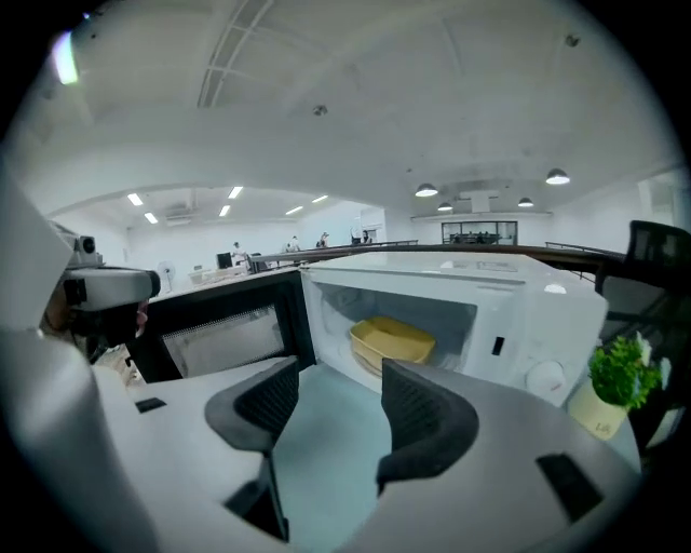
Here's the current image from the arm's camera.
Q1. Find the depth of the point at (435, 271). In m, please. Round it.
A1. I'd estimate 0.18 meters.

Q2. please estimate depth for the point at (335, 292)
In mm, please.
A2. 387 millimeters or so.

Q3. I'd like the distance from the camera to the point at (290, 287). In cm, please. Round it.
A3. That's 32 centimeters.

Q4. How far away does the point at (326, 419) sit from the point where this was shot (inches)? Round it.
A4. I'd say 9 inches.

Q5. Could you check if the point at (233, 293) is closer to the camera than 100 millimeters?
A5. No

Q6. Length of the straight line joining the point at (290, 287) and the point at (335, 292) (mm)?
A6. Best guess: 112 millimeters.

